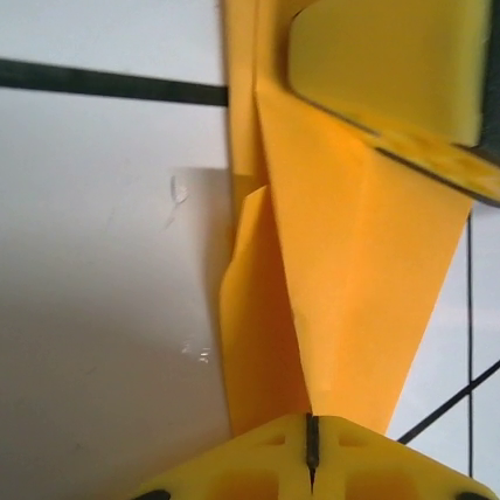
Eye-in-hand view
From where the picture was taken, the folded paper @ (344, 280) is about 4 inches away.
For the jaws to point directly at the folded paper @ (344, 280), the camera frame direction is up.
